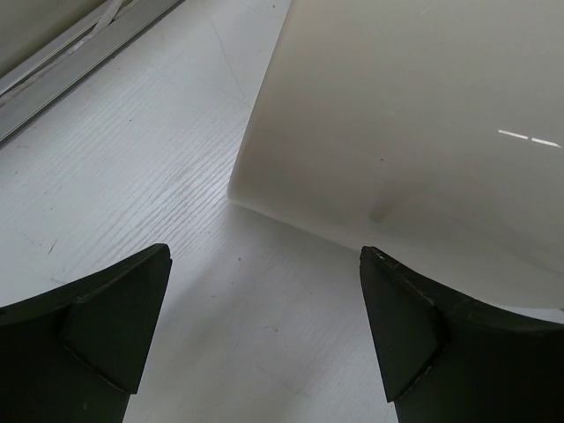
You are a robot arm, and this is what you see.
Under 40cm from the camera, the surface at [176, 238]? Yes
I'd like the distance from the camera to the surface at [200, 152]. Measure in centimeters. 29.7cm
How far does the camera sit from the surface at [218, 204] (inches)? 11.6in
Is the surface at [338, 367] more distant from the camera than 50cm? No
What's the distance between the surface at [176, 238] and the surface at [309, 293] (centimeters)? 12.2cm
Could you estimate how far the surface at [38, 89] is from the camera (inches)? 11.2in
